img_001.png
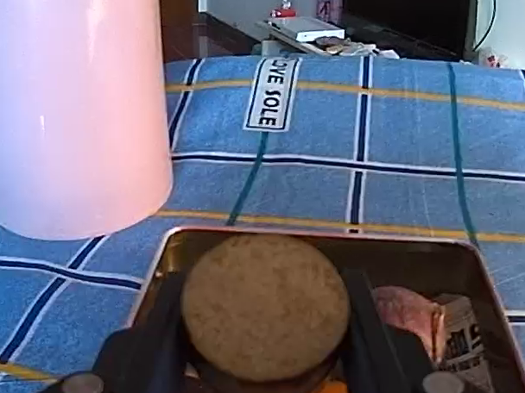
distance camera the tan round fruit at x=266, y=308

The tan round fruit at x=266, y=308 sits about 3.9 inches away.

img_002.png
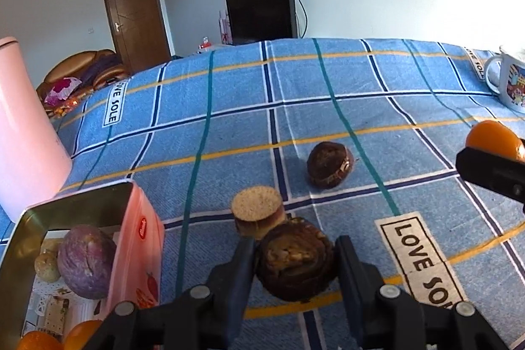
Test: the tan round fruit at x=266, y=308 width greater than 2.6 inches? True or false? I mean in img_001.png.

False

